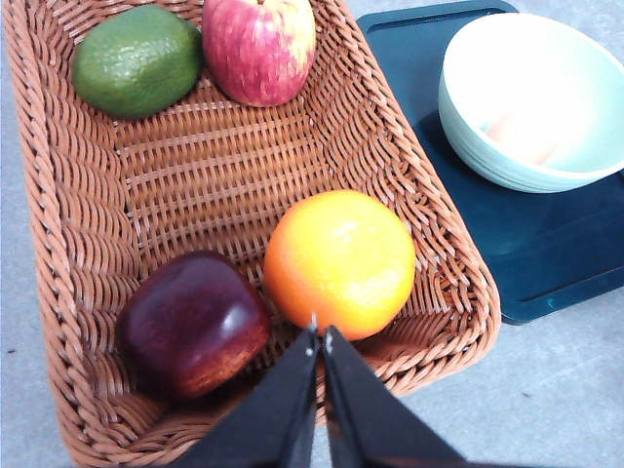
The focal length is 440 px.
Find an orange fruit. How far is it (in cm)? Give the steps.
Pixel: (341, 257)
Opposite edges: (270, 240), (411, 287)
Span in the image = sqrt((411 - 270)^2 + (287 - 240)^2) = 149 px
Actual span: about 7.3 cm
Depth = focal length * actual span / span in the image = 440 * 7.3 / 149 = 21.6 cm
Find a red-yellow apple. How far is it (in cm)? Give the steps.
Pixel: (258, 41)
Opposite edges: (204, 53), (313, 53)
Span in the image = 313 - 204 = 109 px
Actual span: about 6.7 cm
Depth = focal length * actual span / span in the image = 440 * 6.7 / 109 = 27.0 cm
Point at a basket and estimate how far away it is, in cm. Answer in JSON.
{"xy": [205, 175], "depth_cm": 28.0}
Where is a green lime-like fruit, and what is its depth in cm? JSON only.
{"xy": [137, 62], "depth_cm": 25.1}
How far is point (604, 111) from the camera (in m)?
0.318
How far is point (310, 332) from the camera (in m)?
0.120
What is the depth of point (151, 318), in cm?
18.3
